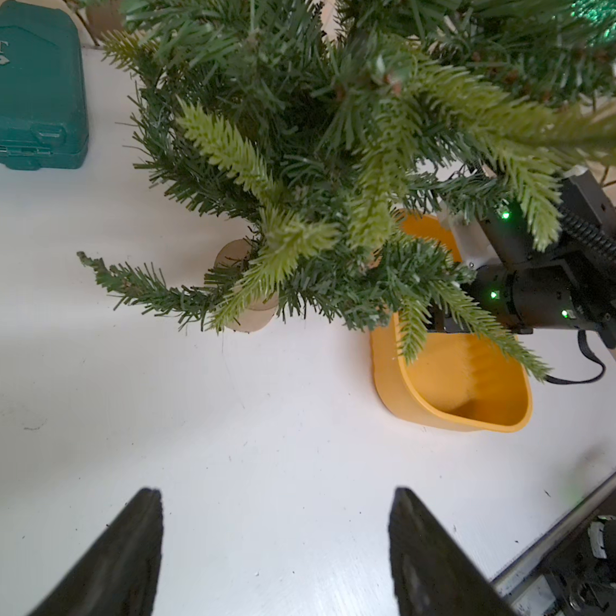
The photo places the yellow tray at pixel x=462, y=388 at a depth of 43.8 cm.
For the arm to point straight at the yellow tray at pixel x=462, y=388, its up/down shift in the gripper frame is 19.8 cm down.
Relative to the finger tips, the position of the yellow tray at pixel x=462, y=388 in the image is higher.
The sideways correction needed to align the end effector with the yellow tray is 22.1 cm right.
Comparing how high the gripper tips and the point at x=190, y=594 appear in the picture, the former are higher.
